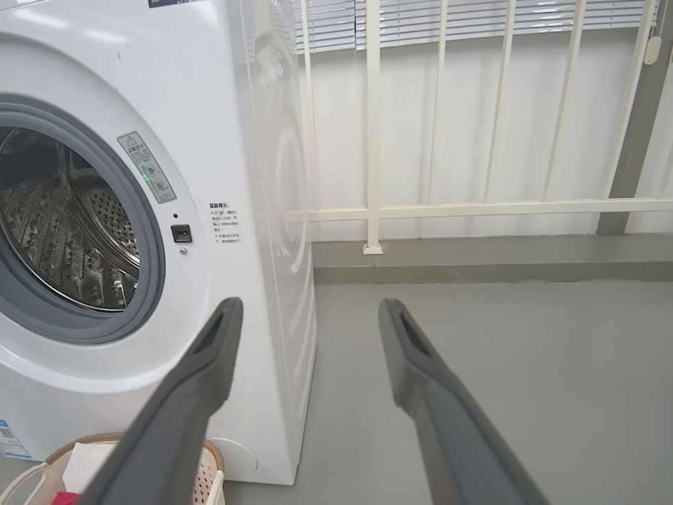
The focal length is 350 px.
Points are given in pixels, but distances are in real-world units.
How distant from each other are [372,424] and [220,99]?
67.7 centimetres

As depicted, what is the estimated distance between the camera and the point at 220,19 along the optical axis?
321 millimetres

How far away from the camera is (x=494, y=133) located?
1324 mm

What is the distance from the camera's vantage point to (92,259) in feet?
2.51

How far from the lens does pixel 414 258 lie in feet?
4.56

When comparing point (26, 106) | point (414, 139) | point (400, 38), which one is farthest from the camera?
point (414, 139)

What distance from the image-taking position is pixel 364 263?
1352mm

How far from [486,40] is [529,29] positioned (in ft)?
0.43

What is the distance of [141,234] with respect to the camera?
41.6 cm

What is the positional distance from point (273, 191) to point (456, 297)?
37.38 inches

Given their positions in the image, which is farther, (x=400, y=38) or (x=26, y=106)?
(x=400, y=38)

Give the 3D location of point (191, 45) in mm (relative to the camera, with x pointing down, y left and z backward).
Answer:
(-199, 140, -328)

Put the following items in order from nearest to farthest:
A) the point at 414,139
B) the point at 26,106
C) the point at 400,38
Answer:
the point at 26,106
the point at 400,38
the point at 414,139

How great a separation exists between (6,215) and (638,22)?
1792mm

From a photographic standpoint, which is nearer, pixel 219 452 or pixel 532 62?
pixel 219 452

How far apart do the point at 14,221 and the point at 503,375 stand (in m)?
1.15

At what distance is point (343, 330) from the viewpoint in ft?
3.47

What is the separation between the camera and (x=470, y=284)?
1332mm

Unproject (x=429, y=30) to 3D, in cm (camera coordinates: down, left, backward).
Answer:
(-74.7, -30.8, -123.8)

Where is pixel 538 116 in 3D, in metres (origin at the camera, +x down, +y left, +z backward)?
(-0.490, -0.728, -1.348)

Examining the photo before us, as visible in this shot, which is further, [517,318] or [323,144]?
[323,144]

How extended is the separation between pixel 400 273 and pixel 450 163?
48.2 cm

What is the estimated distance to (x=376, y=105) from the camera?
1.23 m
